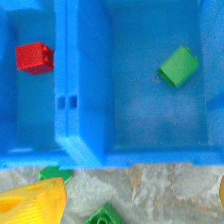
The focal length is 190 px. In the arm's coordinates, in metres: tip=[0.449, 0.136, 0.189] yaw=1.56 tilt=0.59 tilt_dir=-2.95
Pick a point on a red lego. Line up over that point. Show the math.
Red lego: at (34, 58)
Spot straight below the gripper: (156, 161)
Offset right in the picture: about -0.162 m
Offset up in the picture: about 0.133 m
Picture right, in the arm's axes = (cos(yaw), sin(yaw)) = (cos(1.56), sin(1.56)) = (0.011, 1.000)
Picture up, in the arm's axes = (-sin(yaw), cos(yaw)) = (-1.000, 0.011)
Move = offset right * picture right + offset up * picture up = -0.162 * (0.011, 1.000) + 0.133 * (-1.000, 0.011) = (-0.135, -0.161) m
Goal = tip + move = (0.449, 0.136) + (-0.135, -0.161) = (0.314, -0.025) m
Length of the move = sqrt((-0.135)^2 + (-0.161)^2) = 0.210 m
Lined up before moving (within 0.02 m)? 0.210 >= 0.02, so no
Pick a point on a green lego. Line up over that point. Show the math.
Green lego: at (179, 72)
Spot straight below the gripper: (156, 161)
Offset right in the picture: about 0.030 m
Offset up in the picture: about 0.105 m
Picture right, in the arm's axes = (cos(yaw), sin(yaw)) = (cos(1.56), sin(1.56)) = (0.011, 1.000)
Picture up, in the arm's axes = (-sin(yaw), cos(yaw)) = (-1.000, 0.011)
Move = offset right * picture right + offset up * picture up = 0.030 * (0.011, 1.000) + 0.105 * (-1.000, 0.011) = (-0.105, 0.031) m
Goal = tip + move = (0.449, 0.136) + (-0.105, 0.031) = (0.344, 0.167) m
Length of the move = sqrt((-0.105)^2 + 0.031^2) = 0.109 m
Lined up before moving (within 0.02 m)? 0.109 >= 0.02, so no
